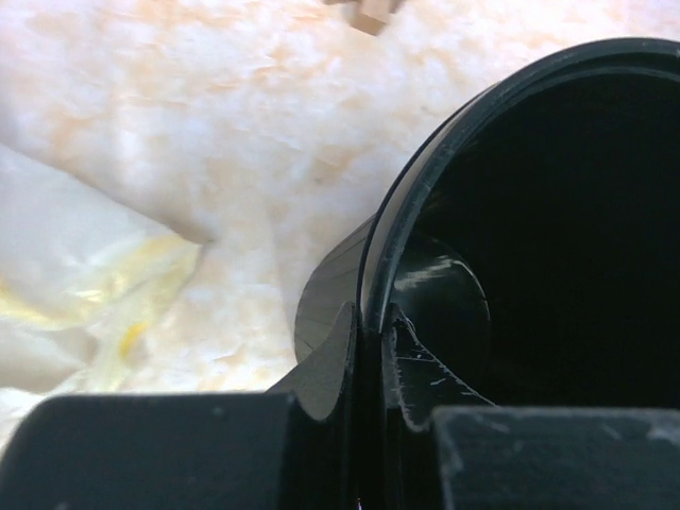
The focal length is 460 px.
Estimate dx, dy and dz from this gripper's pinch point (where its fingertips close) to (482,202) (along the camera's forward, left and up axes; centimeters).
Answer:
(9.6, -6.7, 4.8)

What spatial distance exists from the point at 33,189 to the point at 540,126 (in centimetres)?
29.9

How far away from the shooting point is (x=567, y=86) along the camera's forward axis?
15.6cm

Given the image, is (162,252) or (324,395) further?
(162,252)

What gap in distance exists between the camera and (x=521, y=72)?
0.423 ft

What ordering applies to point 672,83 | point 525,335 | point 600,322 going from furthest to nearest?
point 525,335 → point 600,322 → point 672,83

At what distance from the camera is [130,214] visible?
322 mm

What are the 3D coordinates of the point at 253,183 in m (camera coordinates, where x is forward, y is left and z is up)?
(0.376, 0.069, 0.058)

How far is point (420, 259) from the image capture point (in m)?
0.29

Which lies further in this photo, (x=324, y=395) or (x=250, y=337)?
(x=250, y=337)

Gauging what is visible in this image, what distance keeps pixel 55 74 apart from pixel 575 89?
1.131 ft

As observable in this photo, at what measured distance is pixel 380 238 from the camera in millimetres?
125

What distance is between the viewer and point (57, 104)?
33.8 centimetres

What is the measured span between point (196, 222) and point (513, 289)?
0.783ft

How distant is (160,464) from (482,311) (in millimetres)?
287

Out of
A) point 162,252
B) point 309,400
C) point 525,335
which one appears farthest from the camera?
point 162,252

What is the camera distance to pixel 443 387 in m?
0.08

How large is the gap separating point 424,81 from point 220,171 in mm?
206

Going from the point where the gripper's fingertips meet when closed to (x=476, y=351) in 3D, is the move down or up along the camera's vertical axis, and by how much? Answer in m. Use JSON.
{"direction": "down", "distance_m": 0.043}

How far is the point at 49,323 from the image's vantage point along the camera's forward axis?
0.850 feet

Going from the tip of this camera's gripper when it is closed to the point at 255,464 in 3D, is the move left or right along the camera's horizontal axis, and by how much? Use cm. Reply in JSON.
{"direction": "left", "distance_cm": 1.7}

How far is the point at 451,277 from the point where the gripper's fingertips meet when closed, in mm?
159

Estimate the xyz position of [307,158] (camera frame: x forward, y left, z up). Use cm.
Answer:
(38.9, 2.6, 8.1)

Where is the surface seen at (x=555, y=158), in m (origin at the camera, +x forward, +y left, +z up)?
(0.202, -0.098, 0.044)

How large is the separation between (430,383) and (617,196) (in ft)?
0.58

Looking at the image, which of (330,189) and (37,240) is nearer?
(37,240)

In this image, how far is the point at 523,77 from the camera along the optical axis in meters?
0.13
